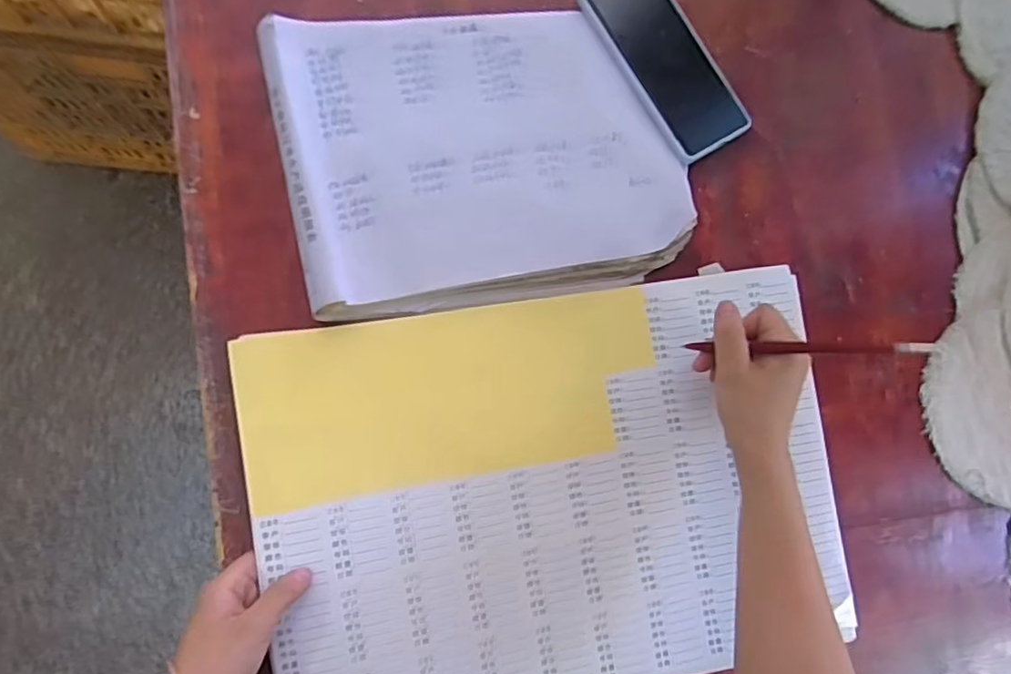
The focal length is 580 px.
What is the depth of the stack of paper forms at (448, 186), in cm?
45.3
